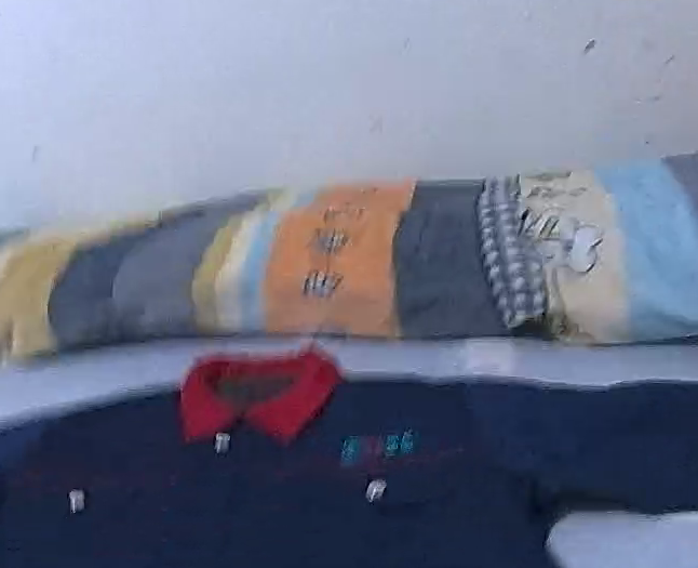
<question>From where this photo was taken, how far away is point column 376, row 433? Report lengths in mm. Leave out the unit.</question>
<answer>601</answer>
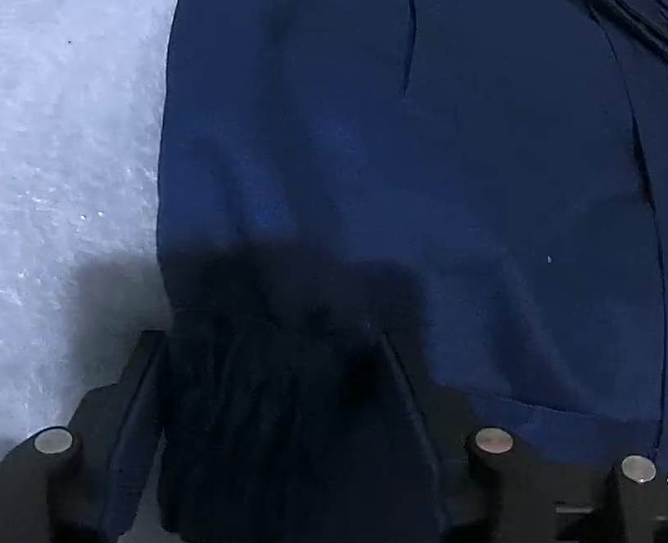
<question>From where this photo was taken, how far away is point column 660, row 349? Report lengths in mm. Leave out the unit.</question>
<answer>186</answer>
